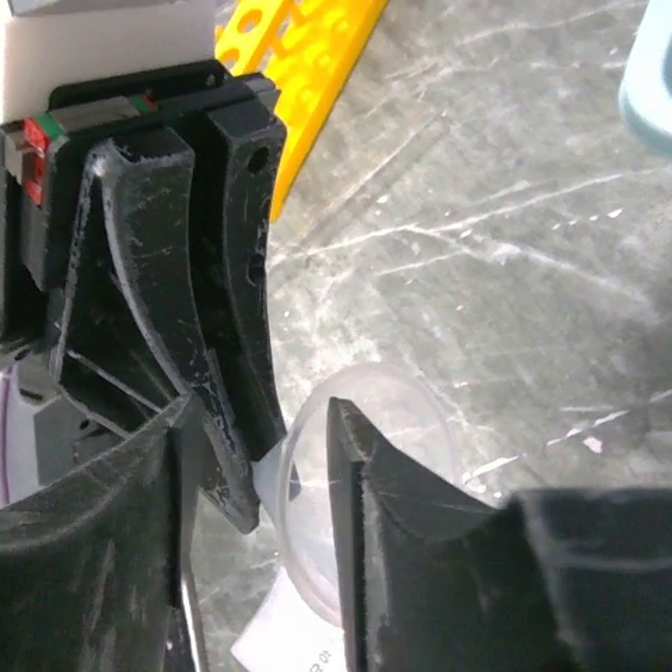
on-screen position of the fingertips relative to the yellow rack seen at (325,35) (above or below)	below
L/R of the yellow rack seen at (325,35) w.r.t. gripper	right
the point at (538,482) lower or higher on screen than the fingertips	lower
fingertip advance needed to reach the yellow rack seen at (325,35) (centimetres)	40.8
